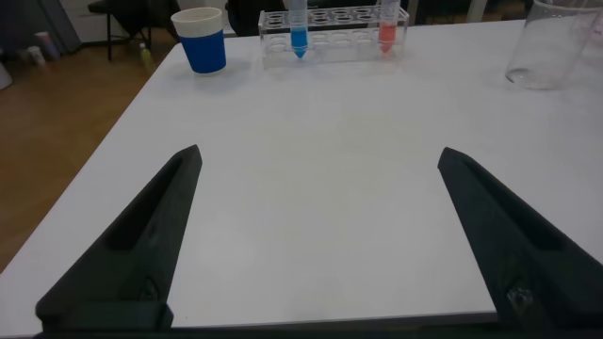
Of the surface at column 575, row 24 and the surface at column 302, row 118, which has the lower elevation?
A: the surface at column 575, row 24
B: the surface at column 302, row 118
B
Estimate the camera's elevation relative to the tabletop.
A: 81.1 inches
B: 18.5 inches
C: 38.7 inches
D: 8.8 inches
D
